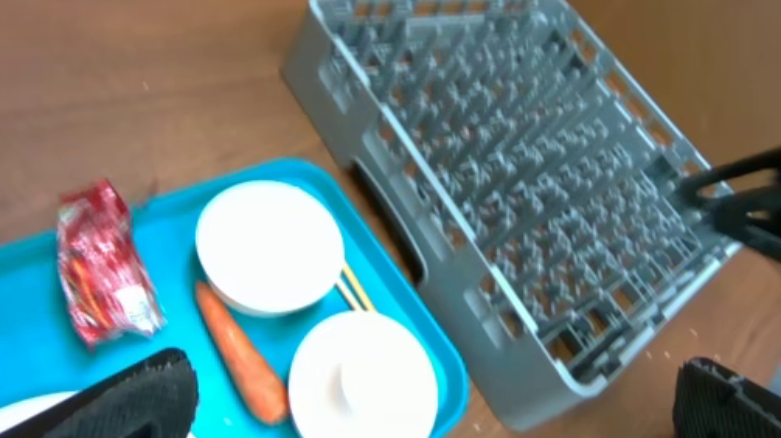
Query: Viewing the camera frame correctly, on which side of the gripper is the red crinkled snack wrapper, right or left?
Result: Left.
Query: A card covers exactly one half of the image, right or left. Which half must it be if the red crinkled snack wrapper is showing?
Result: Right.
